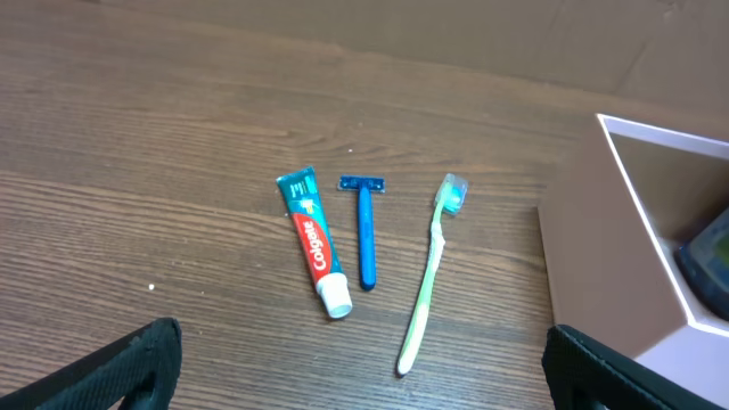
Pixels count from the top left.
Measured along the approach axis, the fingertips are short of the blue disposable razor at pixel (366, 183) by 237 millimeters.
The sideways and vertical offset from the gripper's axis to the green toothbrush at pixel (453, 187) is 82 millimeters to the right and 63 millimeters down.
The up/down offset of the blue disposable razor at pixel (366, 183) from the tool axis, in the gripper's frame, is 57 millimeters down.
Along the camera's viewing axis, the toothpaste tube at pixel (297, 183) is 318 millimeters out.
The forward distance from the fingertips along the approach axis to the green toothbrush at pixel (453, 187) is 245 millimeters.
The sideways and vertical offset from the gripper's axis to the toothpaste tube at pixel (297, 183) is 58 millimeters to the left and 51 millimeters down.
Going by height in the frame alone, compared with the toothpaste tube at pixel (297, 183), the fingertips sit lower.
